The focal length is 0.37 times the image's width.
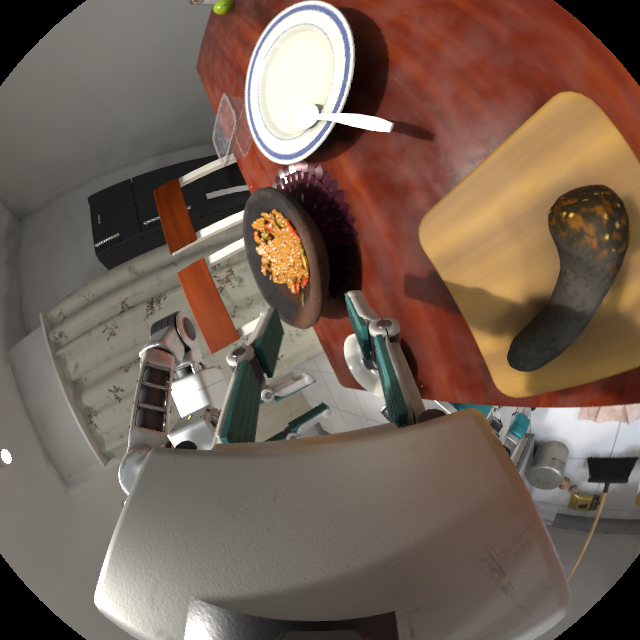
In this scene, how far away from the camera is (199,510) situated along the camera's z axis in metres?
0.036

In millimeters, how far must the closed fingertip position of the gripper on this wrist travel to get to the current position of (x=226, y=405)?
93

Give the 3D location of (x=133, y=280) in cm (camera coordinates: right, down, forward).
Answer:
(-126.1, -26.7, 125.6)

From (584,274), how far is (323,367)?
2370 mm

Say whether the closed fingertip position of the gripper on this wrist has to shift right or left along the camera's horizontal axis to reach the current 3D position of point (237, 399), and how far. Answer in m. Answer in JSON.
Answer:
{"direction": "left", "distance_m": 0.032}

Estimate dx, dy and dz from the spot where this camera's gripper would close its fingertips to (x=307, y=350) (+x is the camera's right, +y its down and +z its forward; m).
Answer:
(-0.091, 0.230, 1.640)

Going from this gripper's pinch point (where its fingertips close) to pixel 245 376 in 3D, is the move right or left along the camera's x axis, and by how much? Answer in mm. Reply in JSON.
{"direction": "left", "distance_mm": 33}

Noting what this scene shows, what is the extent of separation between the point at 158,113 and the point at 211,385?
101.82 inches

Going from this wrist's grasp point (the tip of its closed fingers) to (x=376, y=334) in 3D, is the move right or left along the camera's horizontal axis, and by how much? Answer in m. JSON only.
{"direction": "right", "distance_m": 0.034}

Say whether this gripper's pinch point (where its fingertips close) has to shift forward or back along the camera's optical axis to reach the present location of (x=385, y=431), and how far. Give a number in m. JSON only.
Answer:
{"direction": "back", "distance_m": 0.118}

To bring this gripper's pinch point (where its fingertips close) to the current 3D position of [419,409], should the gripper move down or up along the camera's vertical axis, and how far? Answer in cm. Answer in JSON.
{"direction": "down", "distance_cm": 3.0}

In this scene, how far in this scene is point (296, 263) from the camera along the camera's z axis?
0.329 metres

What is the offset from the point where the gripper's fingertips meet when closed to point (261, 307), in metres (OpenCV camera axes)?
(-0.418, -0.093, 1.518)

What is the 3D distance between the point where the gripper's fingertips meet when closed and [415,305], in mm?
137

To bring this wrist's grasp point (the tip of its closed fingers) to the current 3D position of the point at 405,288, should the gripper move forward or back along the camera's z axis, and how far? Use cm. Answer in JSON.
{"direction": "forward", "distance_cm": 8.0}

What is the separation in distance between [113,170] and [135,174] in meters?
0.324

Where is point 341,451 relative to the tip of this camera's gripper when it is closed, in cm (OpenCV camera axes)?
(0.9, 2.6, -12.6)

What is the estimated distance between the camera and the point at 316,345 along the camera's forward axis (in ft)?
6.084

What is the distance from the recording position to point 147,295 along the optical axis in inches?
52.05

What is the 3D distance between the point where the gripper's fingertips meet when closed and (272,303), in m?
0.263
